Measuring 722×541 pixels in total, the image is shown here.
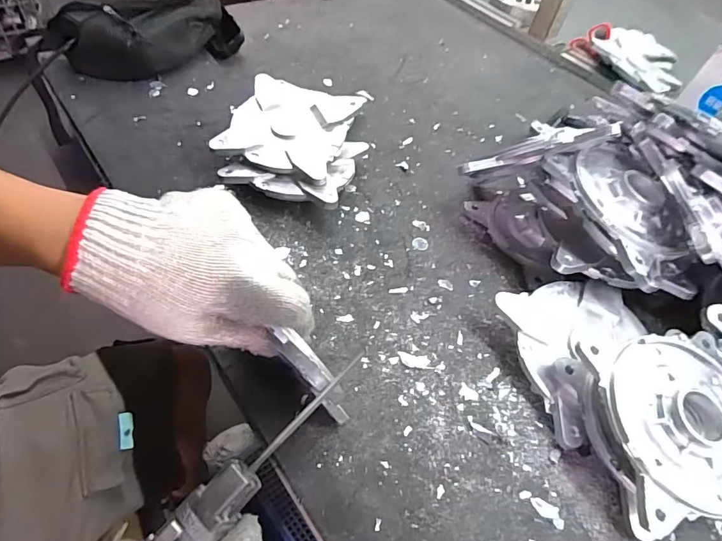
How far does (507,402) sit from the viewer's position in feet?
1.34

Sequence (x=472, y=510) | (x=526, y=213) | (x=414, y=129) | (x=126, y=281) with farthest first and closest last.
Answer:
(x=414, y=129) > (x=526, y=213) > (x=472, y=510) > (x=126, y=281)

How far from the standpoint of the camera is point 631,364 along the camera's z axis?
1.266 feet

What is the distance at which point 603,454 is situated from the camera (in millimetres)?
372

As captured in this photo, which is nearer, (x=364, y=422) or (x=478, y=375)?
(x=364, y=422)

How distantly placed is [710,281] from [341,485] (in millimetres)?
430

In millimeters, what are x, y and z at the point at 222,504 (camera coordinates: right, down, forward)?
(-72, 121, 220)

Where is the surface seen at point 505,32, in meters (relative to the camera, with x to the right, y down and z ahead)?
(0.265, -0.441, 0.864)

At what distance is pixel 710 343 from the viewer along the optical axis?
417 millimetres

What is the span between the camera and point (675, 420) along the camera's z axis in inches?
14.15

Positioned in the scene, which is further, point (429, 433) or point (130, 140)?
point (130, 140)

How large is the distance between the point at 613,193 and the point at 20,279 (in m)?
1.40

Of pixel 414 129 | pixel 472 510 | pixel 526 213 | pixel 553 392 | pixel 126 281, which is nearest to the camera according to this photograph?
pixel 126 281

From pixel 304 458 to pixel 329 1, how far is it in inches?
32.78

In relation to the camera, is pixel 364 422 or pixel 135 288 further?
pixel 364 422

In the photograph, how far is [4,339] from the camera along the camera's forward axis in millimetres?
1147

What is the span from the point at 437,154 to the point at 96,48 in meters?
0.49

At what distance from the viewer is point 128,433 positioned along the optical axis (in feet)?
1.60

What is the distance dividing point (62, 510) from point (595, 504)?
471 mm

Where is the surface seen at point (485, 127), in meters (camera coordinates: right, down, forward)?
(0.180, -0.210, 0.679)

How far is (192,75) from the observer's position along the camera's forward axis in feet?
2.14

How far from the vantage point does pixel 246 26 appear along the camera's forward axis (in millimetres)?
745

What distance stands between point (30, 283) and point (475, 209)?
4.091ft
